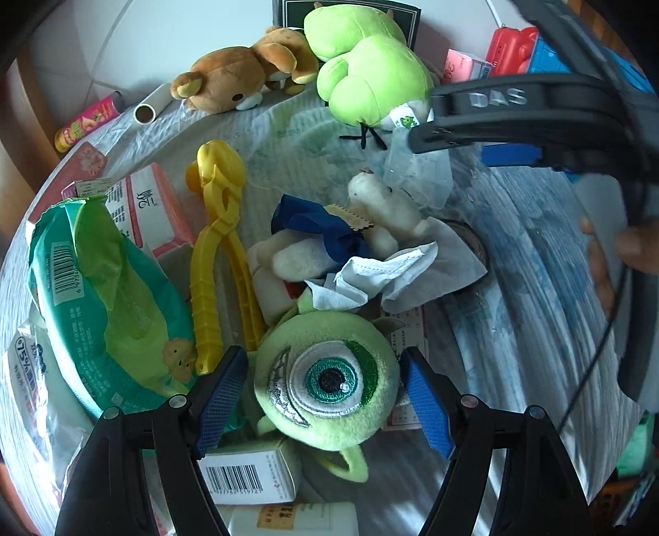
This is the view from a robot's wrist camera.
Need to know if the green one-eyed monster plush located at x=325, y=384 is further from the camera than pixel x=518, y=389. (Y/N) N
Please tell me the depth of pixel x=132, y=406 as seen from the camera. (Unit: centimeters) Approx. 7.5 centimeters
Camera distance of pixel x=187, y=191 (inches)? Approx. 8.1 inches
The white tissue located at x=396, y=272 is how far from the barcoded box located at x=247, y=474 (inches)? Approx. 4.6 inches
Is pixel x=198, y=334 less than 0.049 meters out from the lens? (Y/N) N
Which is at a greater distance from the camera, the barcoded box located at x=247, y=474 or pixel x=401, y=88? Pixel x=401, y=88
